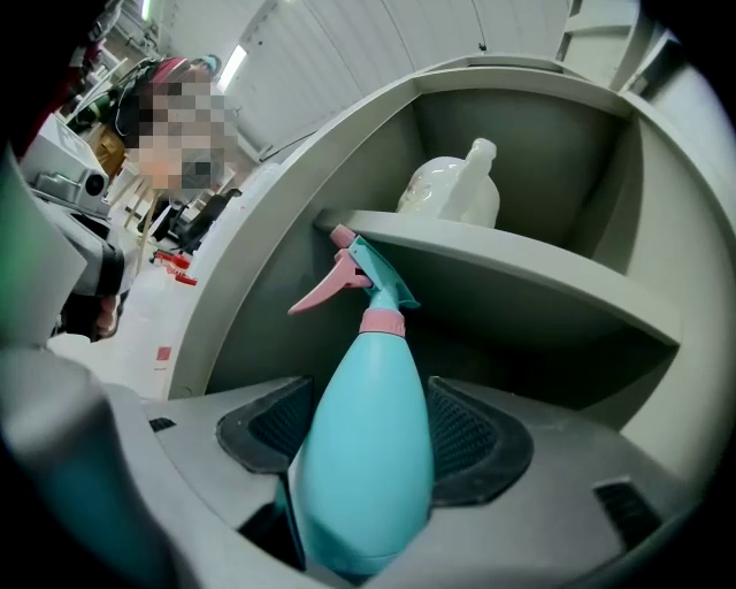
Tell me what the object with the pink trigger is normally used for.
It is normally used for spraying liquid, such as water or cleaner.
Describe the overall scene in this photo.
A gripper with dark textured pads is around a turquoise and pink spray bottle in front of a light grey shelf unit. A shiny white object sits in the upper compartment of the shelf. To the left is a cluttered indoor workspace with assorted equipment, under a white ceiling with bright lights.
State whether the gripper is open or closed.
Closed around an object
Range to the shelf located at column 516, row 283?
Approx. 0.092 meters
